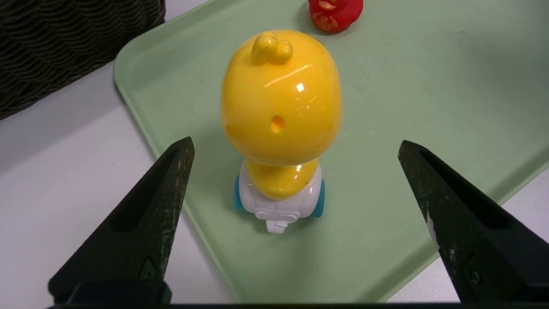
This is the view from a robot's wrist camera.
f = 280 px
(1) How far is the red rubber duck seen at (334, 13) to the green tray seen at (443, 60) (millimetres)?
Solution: ~98 mm
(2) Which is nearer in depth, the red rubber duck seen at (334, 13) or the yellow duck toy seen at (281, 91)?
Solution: Pretty sure it's the yellow duck toy.
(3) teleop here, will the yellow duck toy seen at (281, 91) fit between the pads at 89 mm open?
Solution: Yes.
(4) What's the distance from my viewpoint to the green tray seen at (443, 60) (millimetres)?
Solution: It's roughly 227 mm from the lens.
